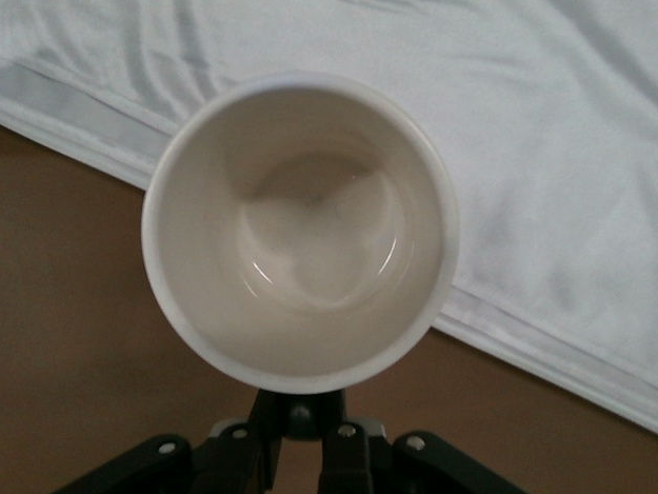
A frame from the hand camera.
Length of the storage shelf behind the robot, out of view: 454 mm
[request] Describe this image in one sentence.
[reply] A top-down view of a pale, round, empty cup at the tip of a black gripper, above a brown surface partly covered by a shiny white cloth.
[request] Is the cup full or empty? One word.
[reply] Empty
[request] Please report the distance between the lens and point (32, 139).
[reply] From where the picture was taken, point (32, 139) is about 26.3 centimeters away.
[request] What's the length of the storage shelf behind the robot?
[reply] The storage shelf is 454 mm long.
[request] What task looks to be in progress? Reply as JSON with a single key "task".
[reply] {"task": "grasping or placing a cup with the gripper"}
[request] How far does the mug @ (300, 228) lie from the point of view of this shot?
[reply] The picture puts the mug @ (300, 228) at a depth of 18.6 centimeters.
[request] distance camera point (218, 288)
[reply] Point (218, 288) sits 15.4 centimeters from the camera.
